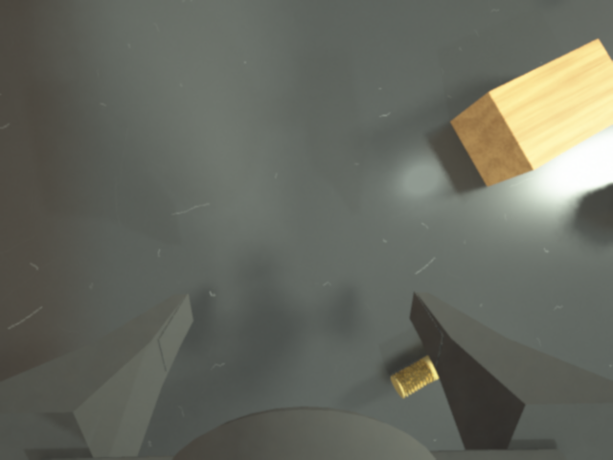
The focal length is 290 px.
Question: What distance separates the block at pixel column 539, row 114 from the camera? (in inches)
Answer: 6.3in.

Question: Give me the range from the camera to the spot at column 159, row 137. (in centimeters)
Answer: 15.9cm.

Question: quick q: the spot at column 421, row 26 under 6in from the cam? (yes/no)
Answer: No.

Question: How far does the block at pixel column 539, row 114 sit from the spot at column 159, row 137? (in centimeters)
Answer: 21.3cm.

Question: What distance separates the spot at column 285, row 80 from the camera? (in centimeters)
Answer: 17.5cm.

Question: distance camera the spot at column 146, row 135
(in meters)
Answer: 0.158m.

